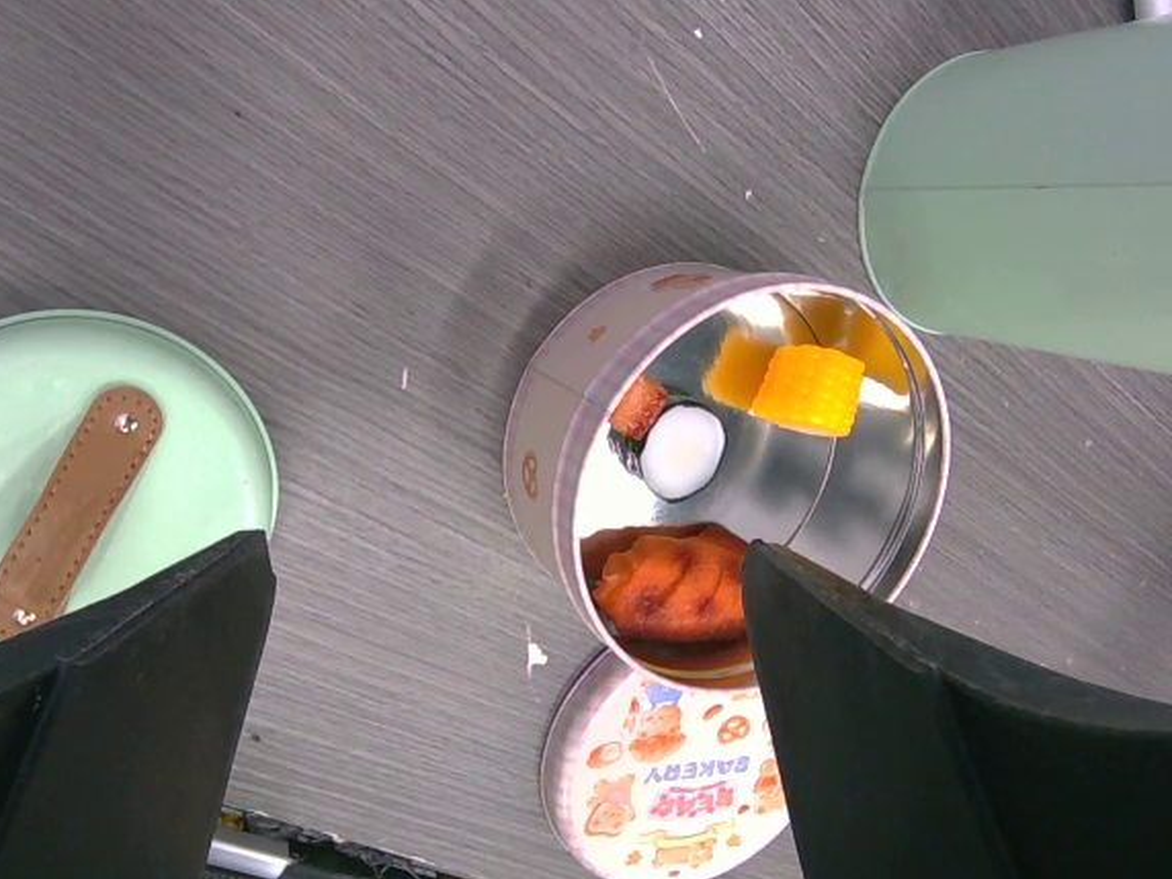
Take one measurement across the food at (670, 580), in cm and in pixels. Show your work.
True size ≈ 3.6 cm
Edge pixels: (670, 537), (670, 640)
Size in pixels = 640 - 537 = 103 px
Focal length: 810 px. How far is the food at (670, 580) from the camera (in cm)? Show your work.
Distance = focal length * true size / size in pixels = 810 * 3.6 / 103 = 28.3 cm
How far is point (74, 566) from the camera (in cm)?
21.5
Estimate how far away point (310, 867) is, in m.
0.308
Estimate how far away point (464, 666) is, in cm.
30.4
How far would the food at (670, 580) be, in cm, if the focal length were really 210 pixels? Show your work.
Distance = focal length * true size / size in pixels = 210 * 3.6 / 103 = 7.3 cm
